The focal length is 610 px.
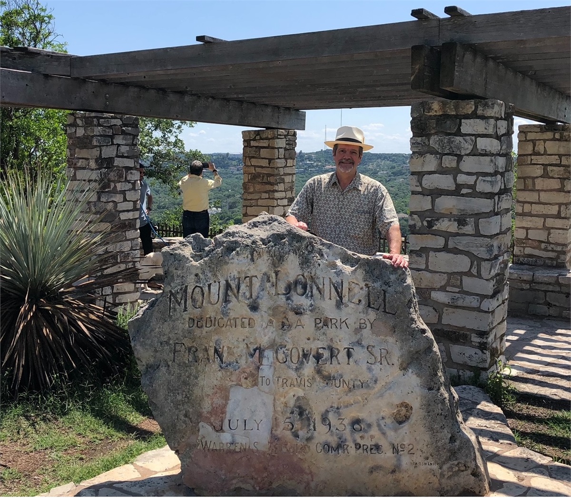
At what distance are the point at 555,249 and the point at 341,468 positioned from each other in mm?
6520

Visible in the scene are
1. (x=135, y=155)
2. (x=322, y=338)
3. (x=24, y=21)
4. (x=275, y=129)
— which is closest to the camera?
(x=322, y=338)

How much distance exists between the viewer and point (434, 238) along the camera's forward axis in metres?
5.58

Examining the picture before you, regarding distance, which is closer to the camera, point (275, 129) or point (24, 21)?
point (275, 129)

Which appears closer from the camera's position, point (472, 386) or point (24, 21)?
point (472, 386)

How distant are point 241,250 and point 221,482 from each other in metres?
1.21

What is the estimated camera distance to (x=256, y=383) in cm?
313

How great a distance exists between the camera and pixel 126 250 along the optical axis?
25.5 feet

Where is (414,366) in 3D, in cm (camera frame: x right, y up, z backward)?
(64, -59, -305)

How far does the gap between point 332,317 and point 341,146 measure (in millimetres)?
1356

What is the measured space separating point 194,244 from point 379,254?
1.07m

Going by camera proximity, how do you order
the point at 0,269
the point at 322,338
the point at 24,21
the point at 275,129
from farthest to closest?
the point at 24,21
the point at 275,129
the point at 0,269
the point at 322,338

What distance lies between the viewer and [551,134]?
27.1ft

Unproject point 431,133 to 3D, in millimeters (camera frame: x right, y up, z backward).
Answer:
(1313, 1037, -5504)

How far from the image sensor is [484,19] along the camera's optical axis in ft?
15.8

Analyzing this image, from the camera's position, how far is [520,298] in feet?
27.6

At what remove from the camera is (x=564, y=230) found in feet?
27.6

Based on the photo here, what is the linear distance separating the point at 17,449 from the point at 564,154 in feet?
24.3

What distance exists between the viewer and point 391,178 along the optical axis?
31.4m

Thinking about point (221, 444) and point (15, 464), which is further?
point (15, 464)

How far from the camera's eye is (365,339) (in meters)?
3.08

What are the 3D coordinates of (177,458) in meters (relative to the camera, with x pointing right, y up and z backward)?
(-0.70, -1.36, -3.95)

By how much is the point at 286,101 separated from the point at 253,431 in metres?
6.62
